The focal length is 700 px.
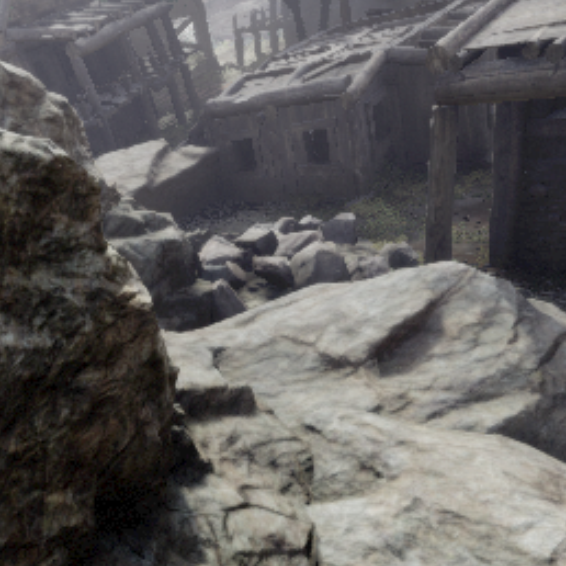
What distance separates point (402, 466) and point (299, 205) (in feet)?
45.3

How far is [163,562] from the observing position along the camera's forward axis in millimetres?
5159

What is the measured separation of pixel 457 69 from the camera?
1212cm

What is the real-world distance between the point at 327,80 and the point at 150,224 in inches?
334

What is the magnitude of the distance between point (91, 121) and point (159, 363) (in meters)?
20.2

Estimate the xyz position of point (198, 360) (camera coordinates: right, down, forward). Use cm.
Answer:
(-112, 103, 900)

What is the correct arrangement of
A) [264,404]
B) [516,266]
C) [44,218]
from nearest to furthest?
[44,218]
[264,404]
[516,266]

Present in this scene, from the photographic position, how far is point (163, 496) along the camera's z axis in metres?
5.87

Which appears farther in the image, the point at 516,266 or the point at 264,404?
the point at 516,266

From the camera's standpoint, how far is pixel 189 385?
7919 millimetres

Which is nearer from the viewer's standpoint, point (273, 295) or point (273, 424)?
point (273, 424)

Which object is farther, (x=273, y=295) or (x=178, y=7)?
(x=178, y=7)

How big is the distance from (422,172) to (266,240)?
8.00 meters

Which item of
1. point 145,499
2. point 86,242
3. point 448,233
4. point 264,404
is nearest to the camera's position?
point 86,242

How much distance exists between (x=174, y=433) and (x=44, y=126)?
6.60m

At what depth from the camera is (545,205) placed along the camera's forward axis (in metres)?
14.4

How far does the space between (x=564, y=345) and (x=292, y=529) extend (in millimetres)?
5290

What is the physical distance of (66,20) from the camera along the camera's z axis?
2642cm

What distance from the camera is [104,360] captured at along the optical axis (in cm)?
480

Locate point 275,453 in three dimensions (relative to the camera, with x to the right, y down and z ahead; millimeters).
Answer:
(-102, 1907, 7708)

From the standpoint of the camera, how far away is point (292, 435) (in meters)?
8.18

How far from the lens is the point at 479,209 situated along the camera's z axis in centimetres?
1833

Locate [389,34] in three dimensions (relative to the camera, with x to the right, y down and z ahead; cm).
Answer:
(288, -715, 2320)
